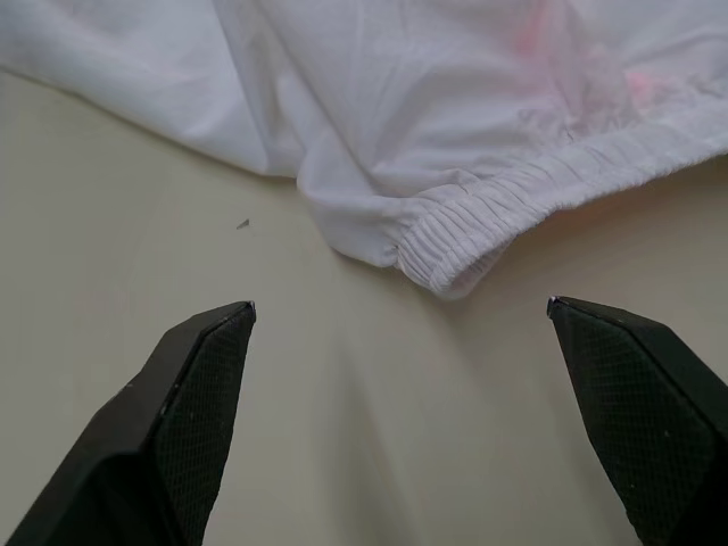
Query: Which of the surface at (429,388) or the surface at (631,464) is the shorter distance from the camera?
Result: surface at (631,464)
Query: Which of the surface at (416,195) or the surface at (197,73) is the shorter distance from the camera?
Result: surface at (416,195)
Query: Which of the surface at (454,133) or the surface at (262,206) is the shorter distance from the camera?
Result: surface at (454,133)
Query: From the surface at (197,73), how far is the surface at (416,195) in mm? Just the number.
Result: 123
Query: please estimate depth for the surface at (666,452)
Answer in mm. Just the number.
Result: 64
